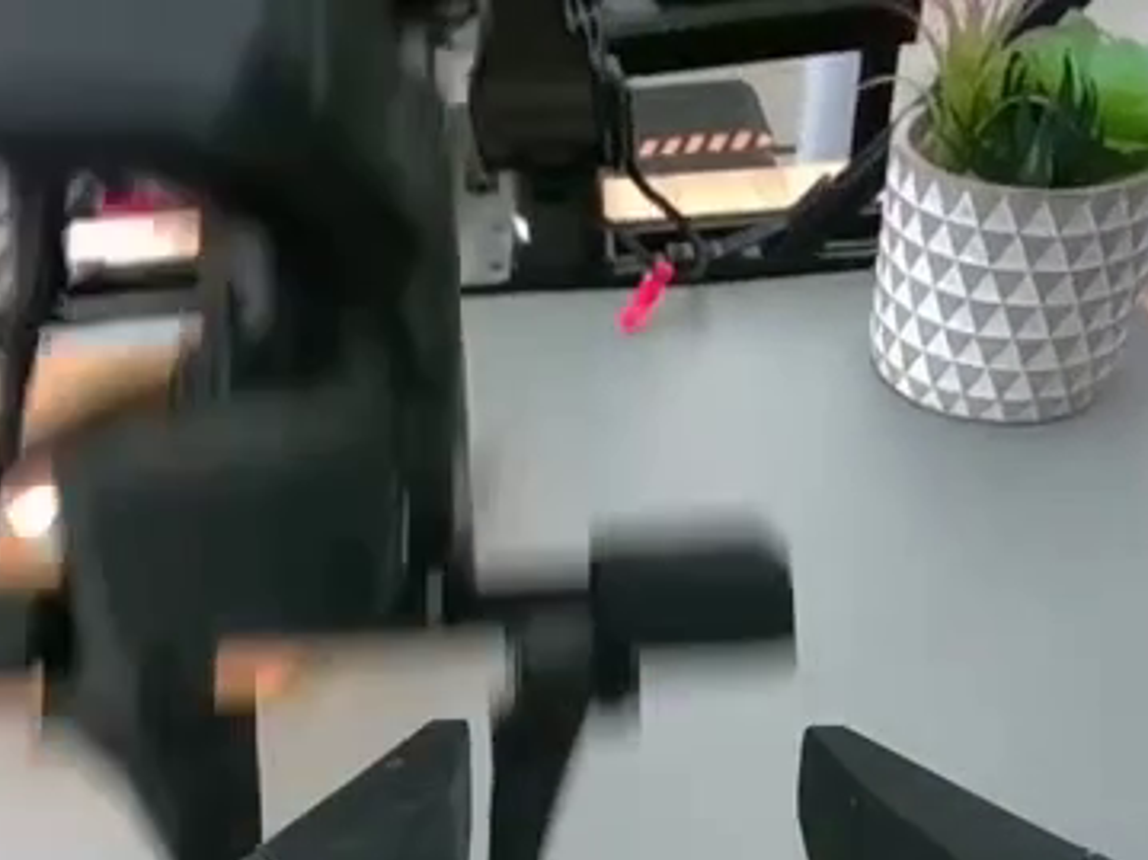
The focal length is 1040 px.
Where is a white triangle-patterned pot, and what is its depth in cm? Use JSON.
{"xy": [1018, 266], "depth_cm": 47.1}
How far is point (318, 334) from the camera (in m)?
0.180
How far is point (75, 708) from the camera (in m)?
0.193
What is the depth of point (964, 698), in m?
0.412
